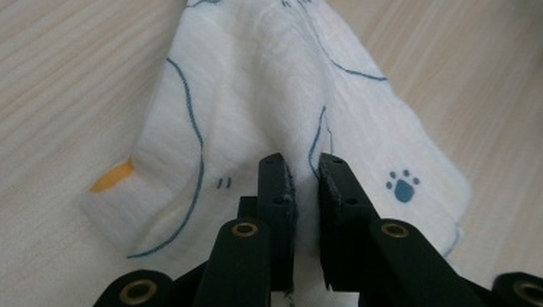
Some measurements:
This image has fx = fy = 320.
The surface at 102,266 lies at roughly 4.6 inches from the camera.
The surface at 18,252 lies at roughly 4.5 inches from the camera.
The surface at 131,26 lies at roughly 5.8 inches from the camera.
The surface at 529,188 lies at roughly 6.4 inches from the camera.
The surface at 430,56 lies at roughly 6.9 inches from the camera.
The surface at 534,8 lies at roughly 7.9 inches from the camera.
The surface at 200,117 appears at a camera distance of 4.2 inches.
